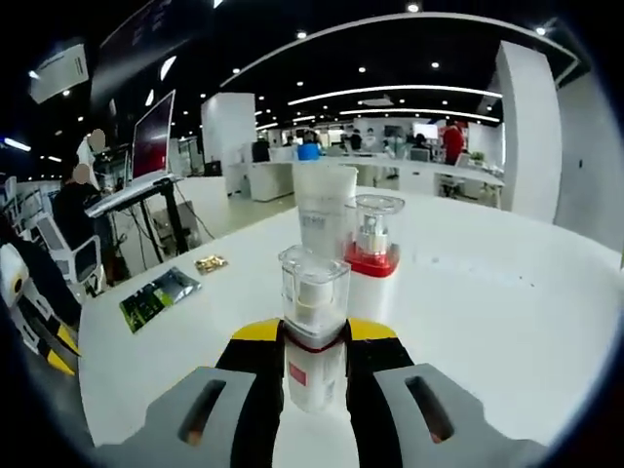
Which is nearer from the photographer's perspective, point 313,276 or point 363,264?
point 313,276

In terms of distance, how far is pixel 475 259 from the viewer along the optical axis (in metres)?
0.322

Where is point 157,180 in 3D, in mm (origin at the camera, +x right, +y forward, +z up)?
(-379, 384, 119)

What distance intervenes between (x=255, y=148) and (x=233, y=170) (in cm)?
101.3

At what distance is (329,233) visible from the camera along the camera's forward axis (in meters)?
0.162

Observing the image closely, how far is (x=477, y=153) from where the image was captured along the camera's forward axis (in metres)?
3.356

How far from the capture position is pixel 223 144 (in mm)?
3881

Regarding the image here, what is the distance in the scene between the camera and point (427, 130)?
12.592 ft

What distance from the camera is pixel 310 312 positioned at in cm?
9.1

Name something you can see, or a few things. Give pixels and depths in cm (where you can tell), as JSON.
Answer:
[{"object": "red-collared pump bottle", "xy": [372, 255], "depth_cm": 13.4}, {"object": "clear-capped bottle", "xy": [314, 332]}, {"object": "white table", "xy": [507, 321]}, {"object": "tall frosted tube", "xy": [325, 213], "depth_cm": 16.0}]

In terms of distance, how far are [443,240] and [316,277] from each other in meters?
0.443

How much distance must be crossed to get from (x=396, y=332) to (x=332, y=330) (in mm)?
162

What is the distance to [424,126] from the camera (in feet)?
12.650

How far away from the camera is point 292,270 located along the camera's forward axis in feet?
0.313

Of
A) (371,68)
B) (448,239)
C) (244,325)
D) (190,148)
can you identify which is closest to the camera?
(244,325)

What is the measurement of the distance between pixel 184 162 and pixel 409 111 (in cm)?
627.2

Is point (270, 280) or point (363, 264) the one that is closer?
point (363, 264)

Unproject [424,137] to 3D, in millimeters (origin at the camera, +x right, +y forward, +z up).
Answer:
(2195, 3366, 1825)
